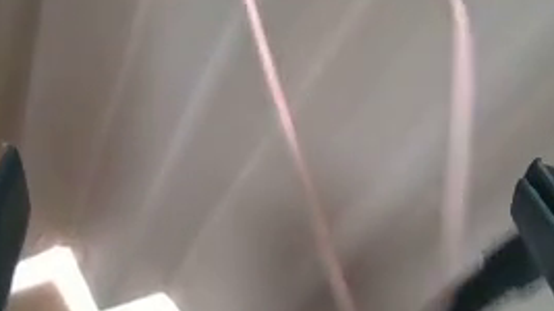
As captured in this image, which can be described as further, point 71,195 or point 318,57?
point 71,195

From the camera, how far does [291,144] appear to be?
71.2 cm

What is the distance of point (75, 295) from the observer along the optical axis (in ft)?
3.313

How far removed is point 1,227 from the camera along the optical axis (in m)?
0.128

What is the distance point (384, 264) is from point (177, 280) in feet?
0.964

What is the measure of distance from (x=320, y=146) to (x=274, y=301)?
0.317m

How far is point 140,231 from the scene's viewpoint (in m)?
0.872

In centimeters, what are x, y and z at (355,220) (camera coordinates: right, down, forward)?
(9.0, 7.7, 78.3)

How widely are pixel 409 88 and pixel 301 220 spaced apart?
0.230 meters

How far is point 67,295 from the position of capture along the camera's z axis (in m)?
1.007

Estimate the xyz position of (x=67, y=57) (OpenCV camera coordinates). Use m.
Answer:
(-0.211, -0.098, 0.672)

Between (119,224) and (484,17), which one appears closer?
(484,17)

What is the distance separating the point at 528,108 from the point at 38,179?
559 mm

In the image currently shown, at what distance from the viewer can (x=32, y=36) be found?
0.661 m

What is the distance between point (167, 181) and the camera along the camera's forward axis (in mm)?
789

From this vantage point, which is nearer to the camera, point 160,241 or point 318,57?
point 318,57

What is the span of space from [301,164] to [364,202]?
0.088 meters

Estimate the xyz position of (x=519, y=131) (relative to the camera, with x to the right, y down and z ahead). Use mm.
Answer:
(229, -21, 660)

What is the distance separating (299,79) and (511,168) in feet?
0.774

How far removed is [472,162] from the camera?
69.5cm

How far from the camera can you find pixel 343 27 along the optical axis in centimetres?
60.6
